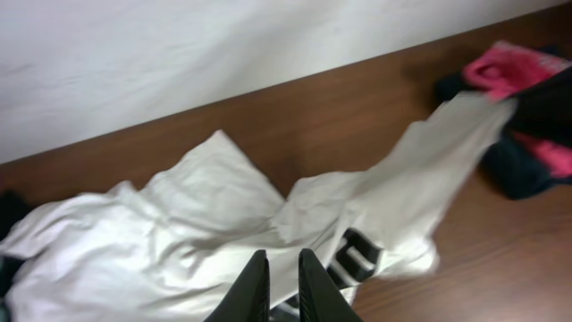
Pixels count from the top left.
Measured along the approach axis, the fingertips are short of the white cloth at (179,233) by 0.275 metres.
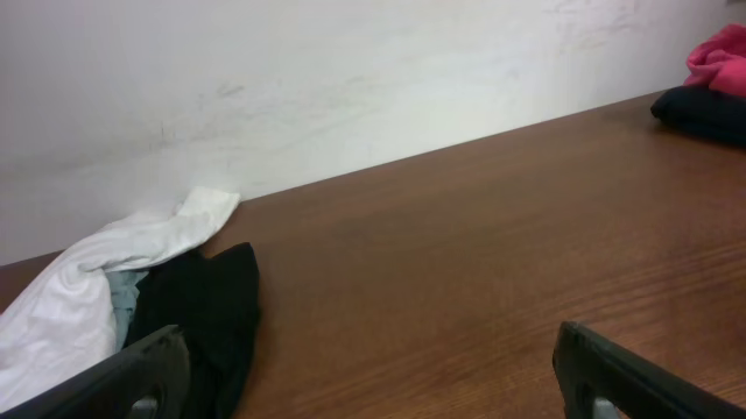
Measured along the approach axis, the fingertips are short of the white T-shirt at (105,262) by 0.271 metres.
